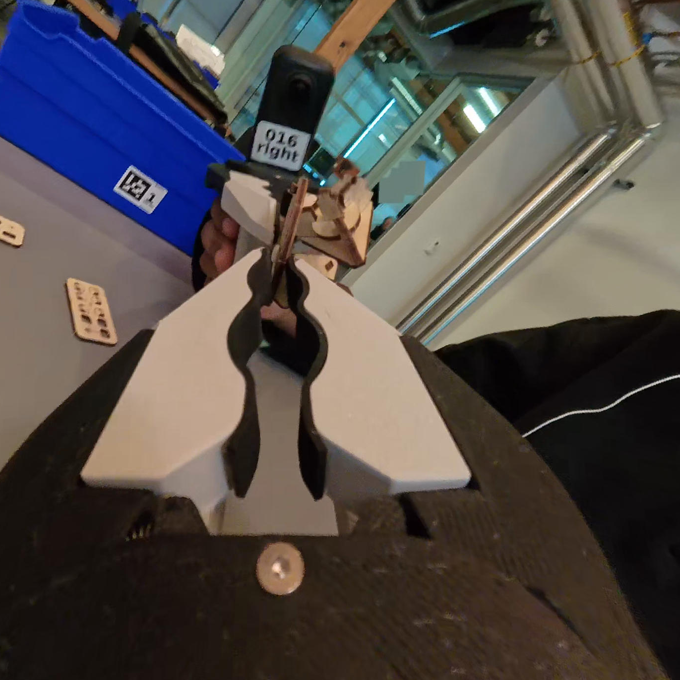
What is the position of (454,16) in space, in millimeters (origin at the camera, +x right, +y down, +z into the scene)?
(930, -2692, 3184)

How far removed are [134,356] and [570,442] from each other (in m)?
0.353

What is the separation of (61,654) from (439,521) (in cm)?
5.0

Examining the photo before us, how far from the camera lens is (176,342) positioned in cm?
8.8

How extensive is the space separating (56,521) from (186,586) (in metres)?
0.024

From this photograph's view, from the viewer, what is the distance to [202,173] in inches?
13.89

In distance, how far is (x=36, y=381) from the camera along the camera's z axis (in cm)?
17.1

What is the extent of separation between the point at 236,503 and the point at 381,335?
0.165 metres

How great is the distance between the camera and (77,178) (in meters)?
0.325

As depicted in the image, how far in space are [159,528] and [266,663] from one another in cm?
2.3

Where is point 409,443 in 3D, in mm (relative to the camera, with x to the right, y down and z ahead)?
(11, 18, 75)

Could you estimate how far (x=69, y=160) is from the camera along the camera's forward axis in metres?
0.313

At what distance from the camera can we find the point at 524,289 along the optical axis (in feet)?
9.920

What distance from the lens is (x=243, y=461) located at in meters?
0.071

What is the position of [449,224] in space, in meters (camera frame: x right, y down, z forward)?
(0.859, -0.954, 3.295)

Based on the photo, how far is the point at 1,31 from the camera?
7.985 feet

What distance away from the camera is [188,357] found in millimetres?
85
